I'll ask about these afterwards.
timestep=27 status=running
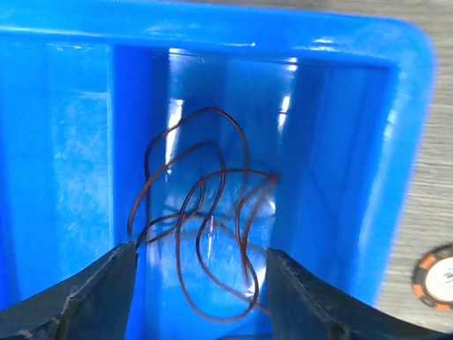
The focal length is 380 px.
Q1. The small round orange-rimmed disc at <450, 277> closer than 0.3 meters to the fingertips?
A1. Yes

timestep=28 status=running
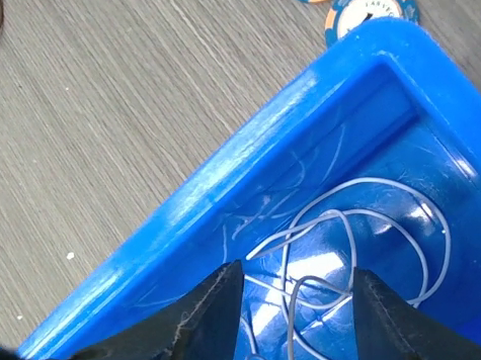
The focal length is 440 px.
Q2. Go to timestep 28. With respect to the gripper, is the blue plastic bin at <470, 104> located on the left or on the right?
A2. For the blue plastic bin at <470, 104>, it's right.

